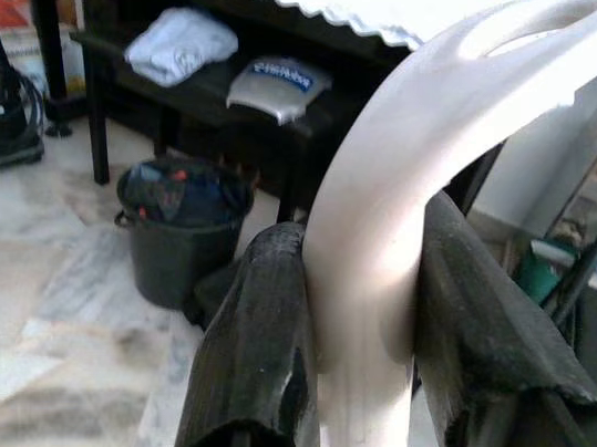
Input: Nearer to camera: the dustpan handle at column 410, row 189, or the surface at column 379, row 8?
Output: The dustpan handle at column 410, row 189
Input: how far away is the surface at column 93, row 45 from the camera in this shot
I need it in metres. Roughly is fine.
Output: ~1.10 metres
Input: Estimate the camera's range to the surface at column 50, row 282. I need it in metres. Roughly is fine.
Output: ~1.02 metres
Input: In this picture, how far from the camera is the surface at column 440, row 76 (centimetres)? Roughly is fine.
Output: ~6 centimetres
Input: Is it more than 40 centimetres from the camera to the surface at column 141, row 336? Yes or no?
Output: Yes
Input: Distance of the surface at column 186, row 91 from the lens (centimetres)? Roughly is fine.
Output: ~99 centimetres
